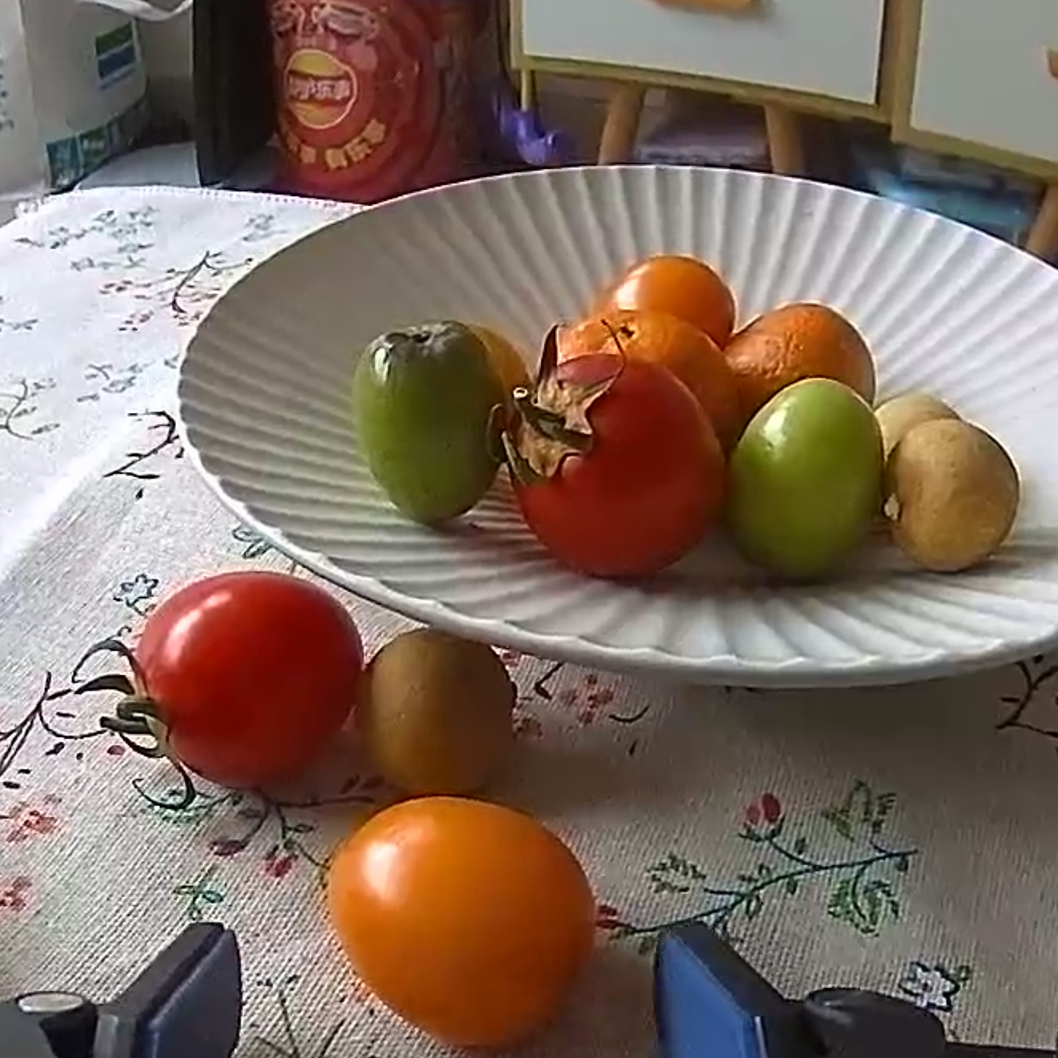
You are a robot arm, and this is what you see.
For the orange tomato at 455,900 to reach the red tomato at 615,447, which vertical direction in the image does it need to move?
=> up
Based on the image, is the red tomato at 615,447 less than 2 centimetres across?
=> no
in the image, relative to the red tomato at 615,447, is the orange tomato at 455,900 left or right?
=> left
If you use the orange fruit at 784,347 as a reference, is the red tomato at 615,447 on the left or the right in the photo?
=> left
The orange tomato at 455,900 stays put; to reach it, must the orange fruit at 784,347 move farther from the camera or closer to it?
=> closer
